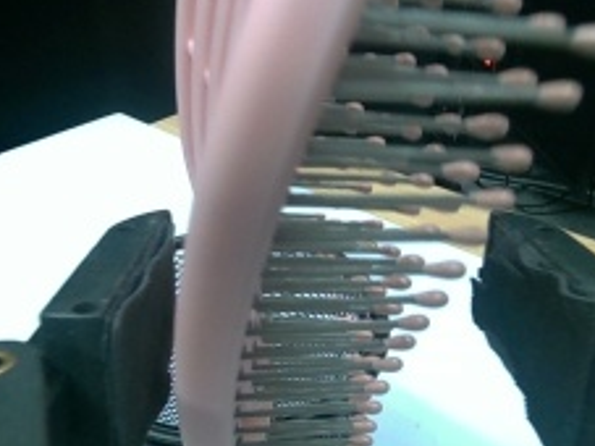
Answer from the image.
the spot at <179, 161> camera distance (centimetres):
46.0
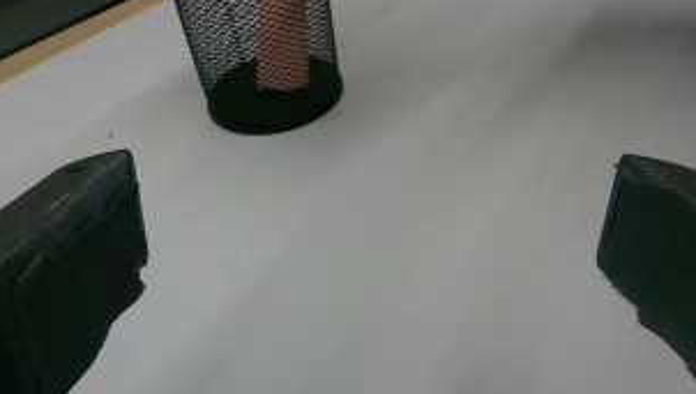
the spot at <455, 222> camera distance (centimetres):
21.3
